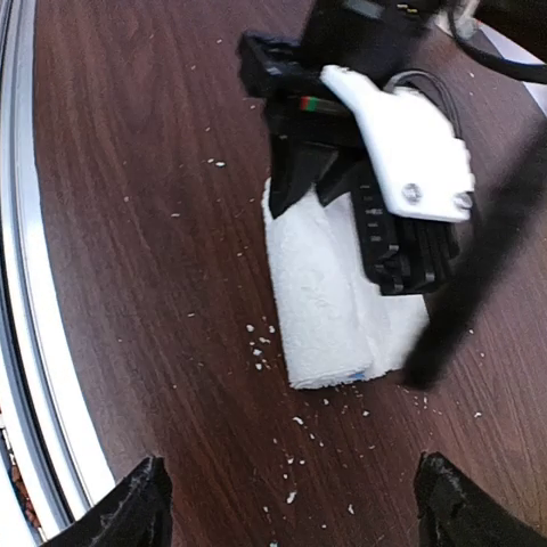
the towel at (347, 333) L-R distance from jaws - 1.1 inches right.
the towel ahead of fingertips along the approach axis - 4.0 inches.
